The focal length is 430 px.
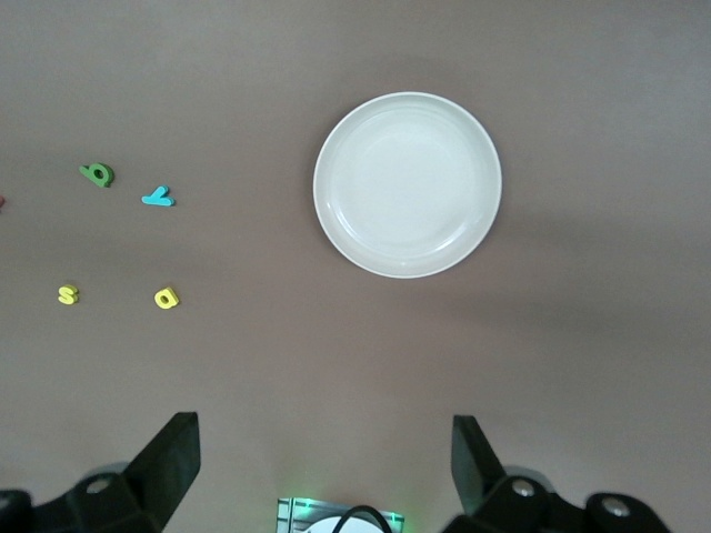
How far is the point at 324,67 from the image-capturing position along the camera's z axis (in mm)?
442

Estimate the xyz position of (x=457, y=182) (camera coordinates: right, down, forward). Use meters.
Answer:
(0.108, -0.093, 0.468)

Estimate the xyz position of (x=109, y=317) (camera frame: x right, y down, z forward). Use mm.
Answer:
(-331, 65, 568)

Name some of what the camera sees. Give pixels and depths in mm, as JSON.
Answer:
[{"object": "beige plate", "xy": [407, 182], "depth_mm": 472}]

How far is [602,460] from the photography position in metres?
0.59

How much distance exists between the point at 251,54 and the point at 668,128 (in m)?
0.44

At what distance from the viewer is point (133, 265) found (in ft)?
1.77

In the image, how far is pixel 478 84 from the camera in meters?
0.44

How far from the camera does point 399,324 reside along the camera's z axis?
0.54 m

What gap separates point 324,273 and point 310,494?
1.202 feet

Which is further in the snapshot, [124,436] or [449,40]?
[124,436]

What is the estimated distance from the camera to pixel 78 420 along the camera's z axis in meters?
0.64

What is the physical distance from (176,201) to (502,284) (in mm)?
399

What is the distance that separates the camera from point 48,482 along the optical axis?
2.246ft

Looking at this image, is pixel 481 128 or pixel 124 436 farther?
pixel 124 436

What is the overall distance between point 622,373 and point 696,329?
98mm

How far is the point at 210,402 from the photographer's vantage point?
23.86 inches

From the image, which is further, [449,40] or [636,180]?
[636,180]
